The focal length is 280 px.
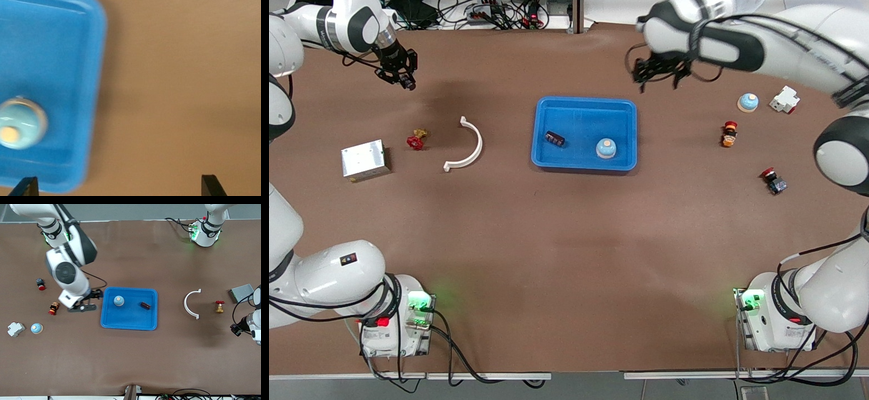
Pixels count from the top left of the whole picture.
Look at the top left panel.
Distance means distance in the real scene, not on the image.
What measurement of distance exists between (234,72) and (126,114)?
0.499 feet

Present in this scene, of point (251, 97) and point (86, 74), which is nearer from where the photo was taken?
point (86, 74)

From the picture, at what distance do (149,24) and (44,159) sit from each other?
9.10 inches

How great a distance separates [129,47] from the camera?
346 mm

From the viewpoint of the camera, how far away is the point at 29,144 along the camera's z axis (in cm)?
34.7

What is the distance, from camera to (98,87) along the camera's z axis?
0.363 metres

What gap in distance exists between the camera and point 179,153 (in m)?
0.392

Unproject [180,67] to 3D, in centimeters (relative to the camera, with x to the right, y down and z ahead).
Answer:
(6.4, -4.0, 35.3)

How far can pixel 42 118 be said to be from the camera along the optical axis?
0.360m

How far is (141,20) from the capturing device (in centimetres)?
33.5

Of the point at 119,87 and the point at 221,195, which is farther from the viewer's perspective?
the point at 119,87

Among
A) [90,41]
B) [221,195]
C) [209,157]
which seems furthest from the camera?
[209,157]

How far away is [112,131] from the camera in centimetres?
38.2

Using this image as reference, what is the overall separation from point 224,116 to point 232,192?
0.122 metres

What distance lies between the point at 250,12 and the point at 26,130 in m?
0.309

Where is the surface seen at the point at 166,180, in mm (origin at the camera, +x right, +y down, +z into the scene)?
(52, 118, 406)

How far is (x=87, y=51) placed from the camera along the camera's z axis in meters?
0.318

